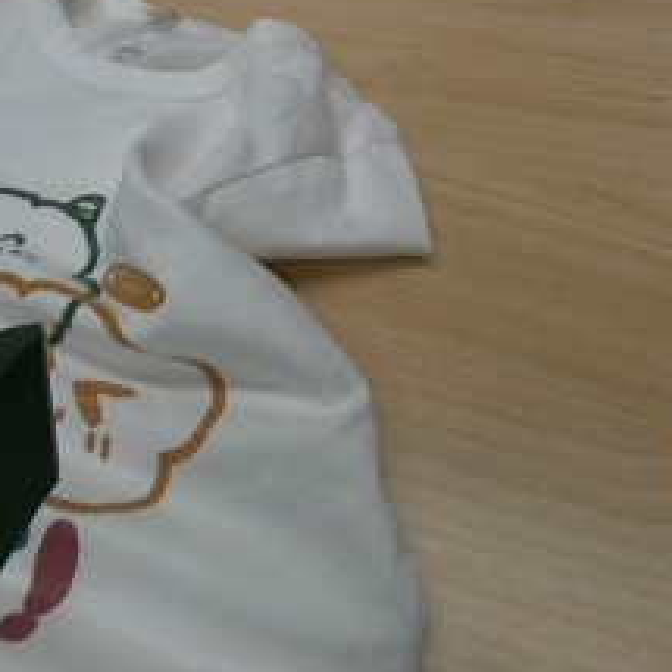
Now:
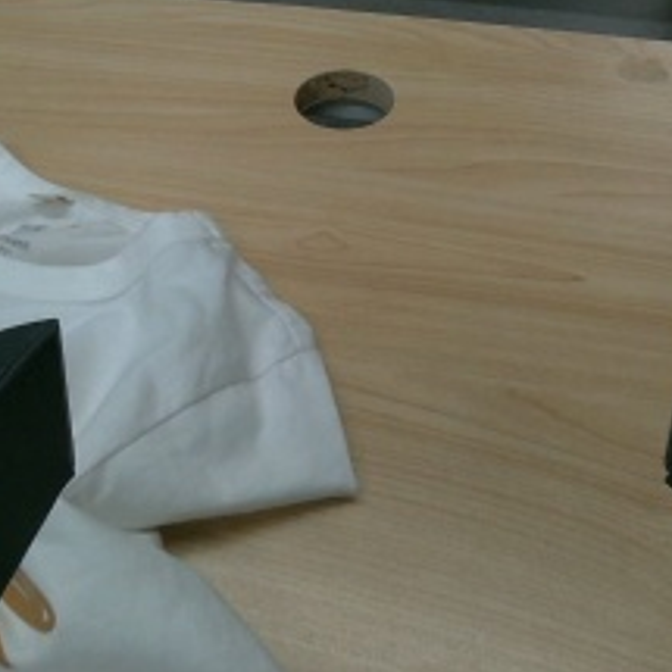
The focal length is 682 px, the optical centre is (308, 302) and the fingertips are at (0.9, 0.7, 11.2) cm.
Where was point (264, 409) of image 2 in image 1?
[350, 181]
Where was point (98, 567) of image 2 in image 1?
[202, 255]
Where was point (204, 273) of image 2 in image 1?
[301, 63]
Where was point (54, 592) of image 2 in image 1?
[164, 274]
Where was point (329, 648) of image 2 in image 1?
[397, 372]
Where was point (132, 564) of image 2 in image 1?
[231, 259]
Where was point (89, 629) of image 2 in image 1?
[192, 305]
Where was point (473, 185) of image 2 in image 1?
[563, 20]
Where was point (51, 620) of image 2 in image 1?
[161, 298]
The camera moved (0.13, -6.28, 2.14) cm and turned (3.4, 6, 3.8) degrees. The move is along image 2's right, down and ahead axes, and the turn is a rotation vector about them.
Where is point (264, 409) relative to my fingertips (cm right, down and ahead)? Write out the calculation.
Same point in image 1: (350, 181)
Lens distortion: small
Without the rotation = (350, 181) rotated by (-3.4, -6, -3.8) degrees = (272, 222)
Parallax in y = 222 - 409 = -187 px
Pixels from centre = 222 - 302 = -80 px
Depth = (focal length · move down - pixels from centre · move ahead) / parallax = (682 · (-6.28) - (-80) · 2.14) / (-187) = (-4282.96 - (-171.2)) / (-187) = -4111.76 / (-187) = 22.0 cm
Right of the camera = (x - centre x) · depth / focal length = (264 - 308) · 22.0 / 682 = -1.4 cm
Down from the camera = (y - centre y) · depth / focal length = (409 - 302) · 22.0 / 682 = 3.5 cm
Offset = (right, down, depth) - fingertips = (-1.4, 3.5, 22.0) - (0.9, 0.7, 11.2) = (-2.3, 2.8, 10.8) cm
Between the fingers? no
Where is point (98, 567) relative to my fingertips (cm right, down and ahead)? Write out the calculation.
Same point in image 1: (202, 255)
Lens distortion: small
Without the rotation = (202, 255) rotated by (-3.4, -6, -3.8) degrees = (126, 305)
Parallax in y = 305 - 567 = -262 px
Pixels from centre = 305 - 302 = 3 px
Depth = (focal length · move down - pixels from centre · move ahead) / parallax = (682 · (-6.28) - 3 · 2.14) / (-262) = (-4282.96 - 6.42) / (-262) = -4289.38 / (-262) = 16.4 cm
Right of the camera = (x - centre x) · depth / focal length = (98 - 308) · 16.4 / 682 = -5.0 cm
Down from the camera = (y - centre y) · depth / focal length = (567 - 302) · 16.4 / 682 = 6.4 cm
Offset = (right, down, depth) - fingertips = (-5.0, 6.4, 16.4) - (0.9, 0.7, 11.2) = (-5.9, 5.7, 5.2) cm
Between the fingers? no
